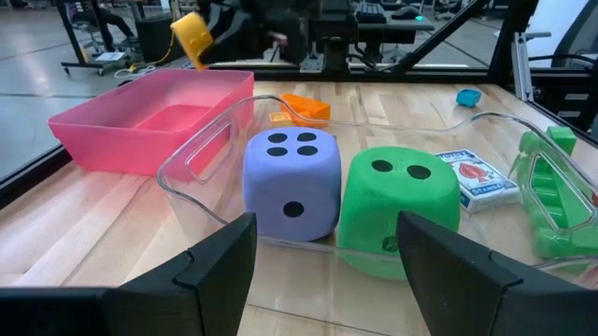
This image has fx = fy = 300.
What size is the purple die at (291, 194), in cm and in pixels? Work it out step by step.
Physical size ~ 10.2 cm
Edges: (291, 127), (291, 239)
Apparent size = 239 - 127 = 112 px
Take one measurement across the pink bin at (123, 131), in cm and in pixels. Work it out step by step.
Physical size ~ 27.8 cm
Edges: (74, 158), (253, 79)
Apparent size = sqrt((253 - 74)**2 + (158 - 79)**2) = 196 px
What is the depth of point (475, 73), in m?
0.692
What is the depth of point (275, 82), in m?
0.708
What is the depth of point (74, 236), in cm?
28.6
